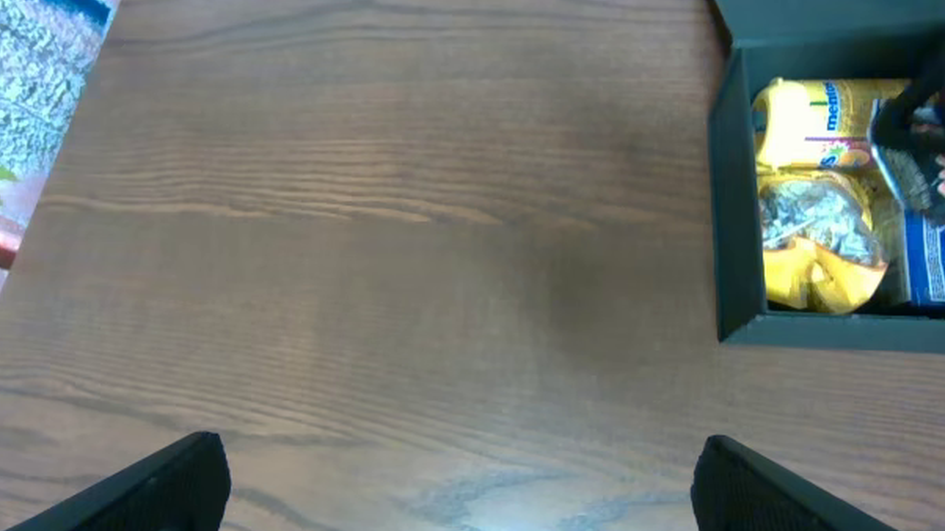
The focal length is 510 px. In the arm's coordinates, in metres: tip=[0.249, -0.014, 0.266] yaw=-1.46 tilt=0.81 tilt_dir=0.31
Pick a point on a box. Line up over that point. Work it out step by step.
Box: pixel (795, 38)
Spot straight below the gripper: (537, 459)
Offset right in the image: about 0.178 m
Offset up in the image: about 0.251 m
Image right, in the arm's axes = (cos(yaw), sin(yaw)) = (cos(-1.46), sin(-1.46)) = (0.111, -0.994)
Image up, in the arm's axes = (-sin(yaw), cos(yaw)) = (0.994, 0.111)
Move = offset right * image right + offset up * image up = 0.178 * (0.111, -0.994) + 0.251 * (0.994, 0.111) = (0.269, -0.149) m
Target = tip + move = (0.249, -0.014) + (0.269, -0.149) = (0.518, -0.163) m
Distance to move = sqrt(0.269^2 + (-0.149)^2) = 0.308 m
Lined up to begin with (within 0.02 m)? 0.308 >= 0.02, so no
